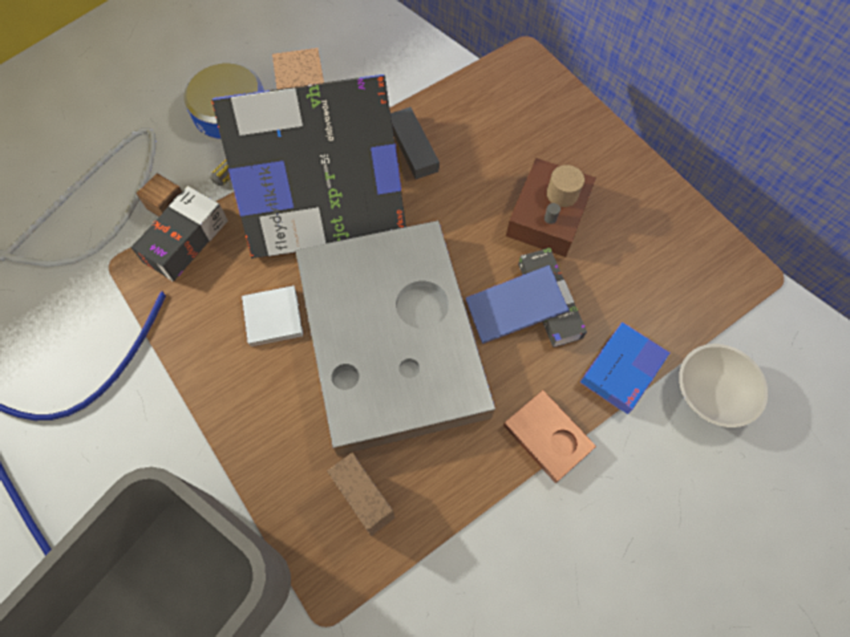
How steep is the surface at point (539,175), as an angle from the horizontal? 0 degrees
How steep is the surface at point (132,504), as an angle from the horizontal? 90 degrees
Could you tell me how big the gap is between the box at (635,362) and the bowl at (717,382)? 0.6 inches
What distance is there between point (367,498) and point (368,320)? 6.4 inches
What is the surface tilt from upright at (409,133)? 90 degrees
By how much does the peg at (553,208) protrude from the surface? 0.7 inches
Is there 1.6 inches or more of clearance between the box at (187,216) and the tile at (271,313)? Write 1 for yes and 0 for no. 1
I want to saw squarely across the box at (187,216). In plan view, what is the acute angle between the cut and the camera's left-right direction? 31 degrees
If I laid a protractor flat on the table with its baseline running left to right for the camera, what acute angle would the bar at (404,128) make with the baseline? 68 degrees
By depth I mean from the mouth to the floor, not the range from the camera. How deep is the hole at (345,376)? 0.7 inches
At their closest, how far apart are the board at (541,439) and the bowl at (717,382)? 3.5 inches
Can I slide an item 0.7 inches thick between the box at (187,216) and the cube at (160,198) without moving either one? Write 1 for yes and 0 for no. 0
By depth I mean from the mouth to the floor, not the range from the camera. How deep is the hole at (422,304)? 0.5 inches
